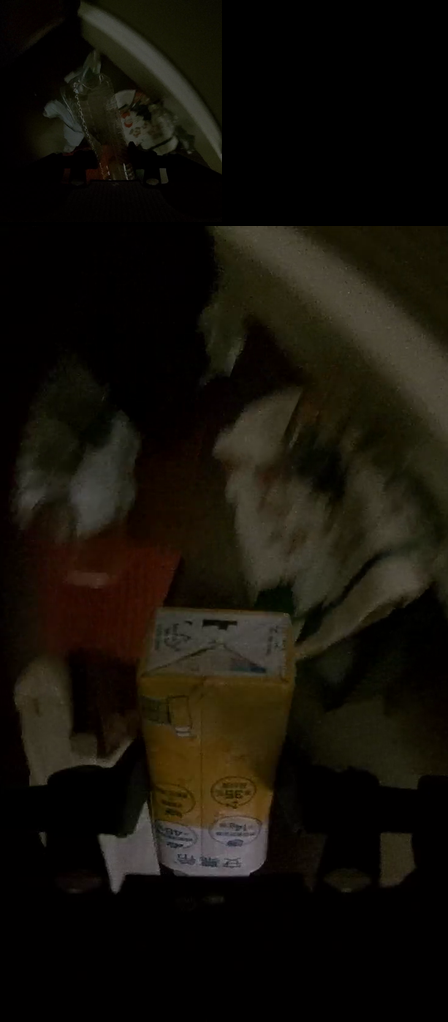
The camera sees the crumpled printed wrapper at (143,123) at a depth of 28.4 centimetres.
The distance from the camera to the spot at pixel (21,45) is 18.6 centimetres.
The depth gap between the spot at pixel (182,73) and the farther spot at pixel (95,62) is 7.9 centimetres.
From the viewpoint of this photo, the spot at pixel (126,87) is 31.5 centimetres away.
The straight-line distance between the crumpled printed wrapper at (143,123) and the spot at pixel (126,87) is 10.0 centimetres.
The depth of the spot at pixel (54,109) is 28.6 centimetres.
